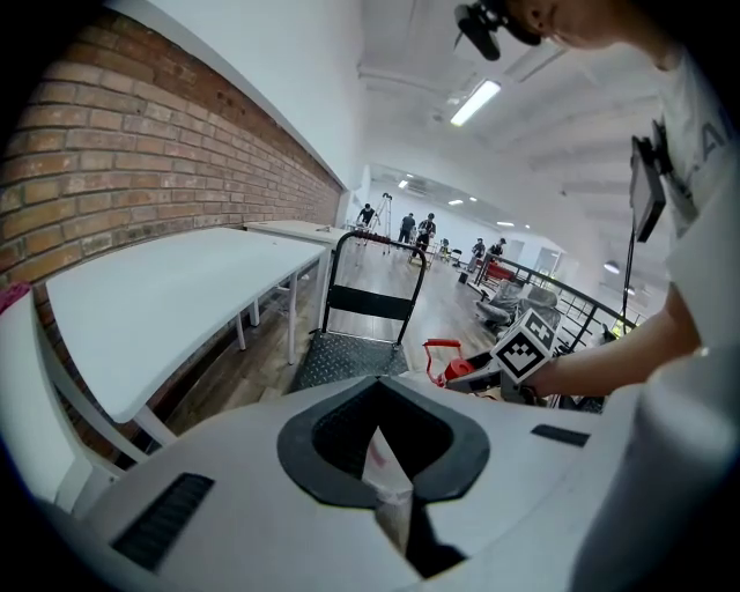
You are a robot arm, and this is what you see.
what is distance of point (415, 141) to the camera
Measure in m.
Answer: 2.85
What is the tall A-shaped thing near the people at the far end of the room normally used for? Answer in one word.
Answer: Climbing
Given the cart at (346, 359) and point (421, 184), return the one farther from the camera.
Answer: point (421, 184)
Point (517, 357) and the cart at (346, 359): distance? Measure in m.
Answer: 0.86
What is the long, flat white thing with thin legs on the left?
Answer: It is a white table.
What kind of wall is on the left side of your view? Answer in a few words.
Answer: A brick wall
